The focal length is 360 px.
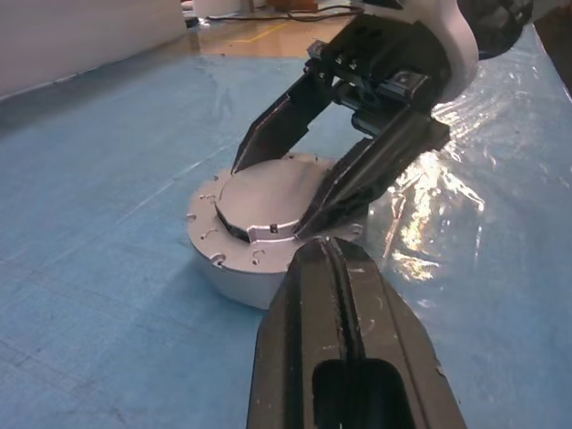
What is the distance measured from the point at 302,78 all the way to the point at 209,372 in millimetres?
150

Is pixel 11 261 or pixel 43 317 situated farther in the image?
pixel 11 261

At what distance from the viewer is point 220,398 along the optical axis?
0.137 m

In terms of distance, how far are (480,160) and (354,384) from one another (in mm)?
253

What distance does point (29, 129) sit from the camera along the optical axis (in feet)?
1.401

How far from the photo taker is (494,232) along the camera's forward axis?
0.647ft

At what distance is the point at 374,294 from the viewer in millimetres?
71

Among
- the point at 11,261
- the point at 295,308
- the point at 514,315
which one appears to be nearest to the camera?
the point at 295,308

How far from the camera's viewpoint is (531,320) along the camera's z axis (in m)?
0.149

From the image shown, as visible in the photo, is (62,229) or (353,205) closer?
(353,205)

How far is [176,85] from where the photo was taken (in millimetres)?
522

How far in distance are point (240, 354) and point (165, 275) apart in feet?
0.232

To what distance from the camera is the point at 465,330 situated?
0.148m

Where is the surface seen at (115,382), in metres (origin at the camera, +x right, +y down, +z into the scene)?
(-0.071, 0.070, 0.147)

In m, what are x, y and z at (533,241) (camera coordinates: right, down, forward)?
(0.133, 0.015, 0.189)

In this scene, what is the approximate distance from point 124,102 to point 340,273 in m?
0.493

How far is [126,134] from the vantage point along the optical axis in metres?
0.383

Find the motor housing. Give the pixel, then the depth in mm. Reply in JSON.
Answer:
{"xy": [230, 268], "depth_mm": 153}
